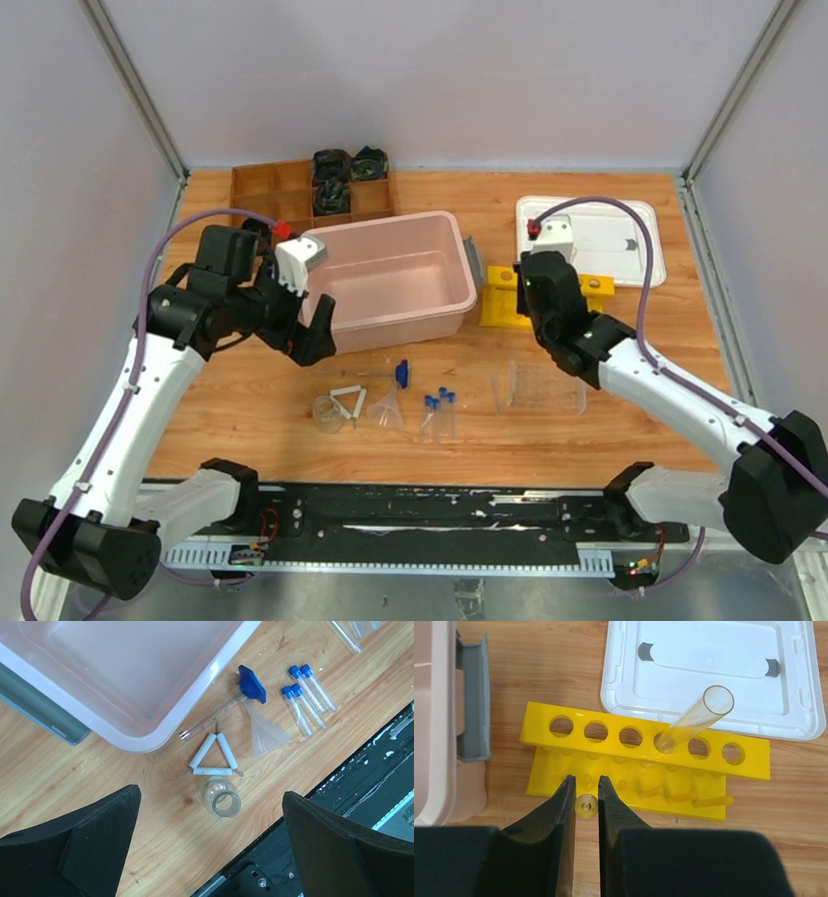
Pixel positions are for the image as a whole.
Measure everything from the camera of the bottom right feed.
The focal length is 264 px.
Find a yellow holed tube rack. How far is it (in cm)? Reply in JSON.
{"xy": [578, 731], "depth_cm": 23.6}
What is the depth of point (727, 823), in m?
0.312
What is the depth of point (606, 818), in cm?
8.6
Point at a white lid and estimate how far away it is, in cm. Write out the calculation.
Position in the image: (710, 641)
Endpoints: (603, 672), (818, 672)
Size in the image = 818 - 603 = 215 px
Actual size ≈ 29.7 cm
Distance = focal length · actual size / size in the image = 264 · 29.7 / 215 = 36.5 cm
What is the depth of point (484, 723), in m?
0.189
